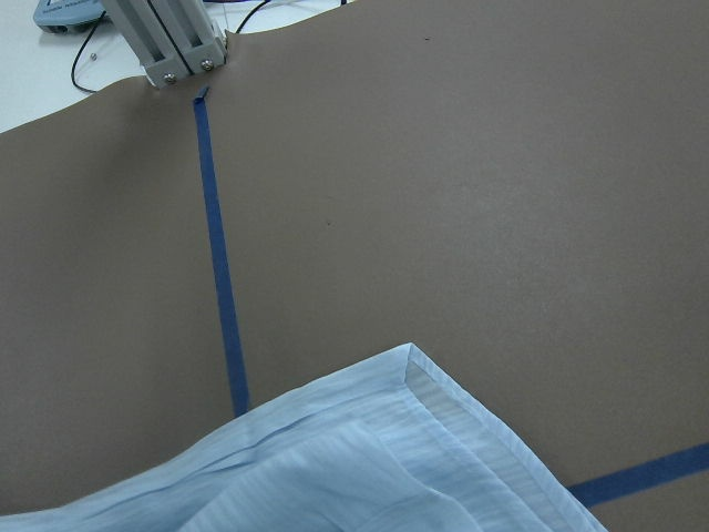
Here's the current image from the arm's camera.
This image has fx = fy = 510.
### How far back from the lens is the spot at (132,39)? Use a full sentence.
In this image, the depth of the spot at (132,39) is roughly 386 millimeters.

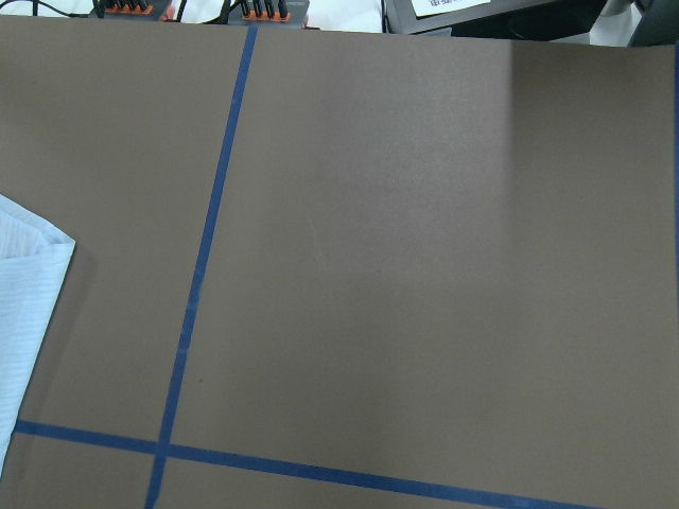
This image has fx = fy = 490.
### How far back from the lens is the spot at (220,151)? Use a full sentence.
In this image, the depth of the spot at (220,151) is roughly 459 millimeters.

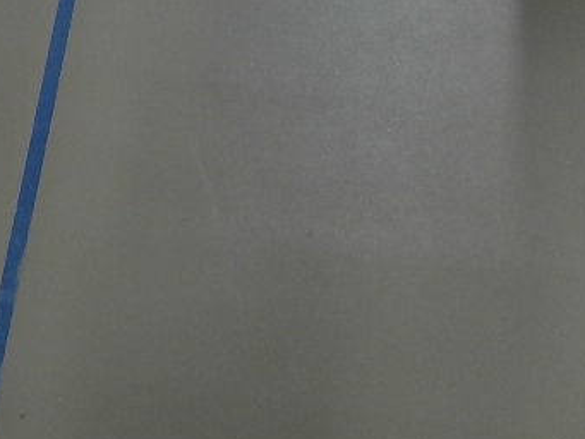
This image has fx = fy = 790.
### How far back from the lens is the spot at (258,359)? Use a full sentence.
In this image, the depth of the spot at (258,359) is roughly 402 millimeters.

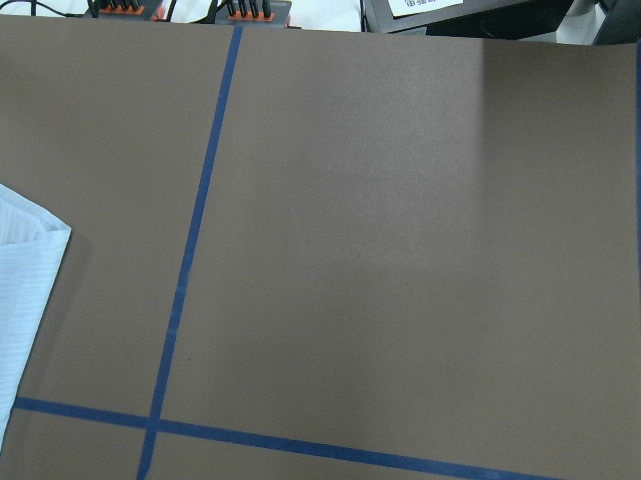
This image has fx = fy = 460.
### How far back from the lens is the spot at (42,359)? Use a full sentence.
In this image, the depth of the spot at (42,359) is roughly 417 millimeters.

